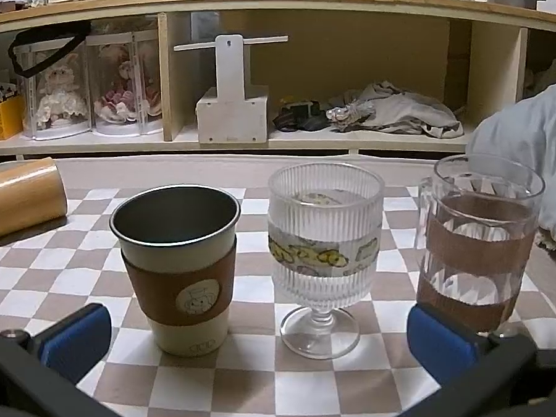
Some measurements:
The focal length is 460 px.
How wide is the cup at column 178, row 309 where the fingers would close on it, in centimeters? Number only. 7.0
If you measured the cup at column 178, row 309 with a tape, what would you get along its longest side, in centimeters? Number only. 12.1
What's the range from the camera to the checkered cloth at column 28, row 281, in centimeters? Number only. 39.9
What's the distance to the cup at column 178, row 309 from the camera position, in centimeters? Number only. 28.9
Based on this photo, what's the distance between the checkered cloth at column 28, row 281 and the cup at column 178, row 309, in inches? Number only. 8.0
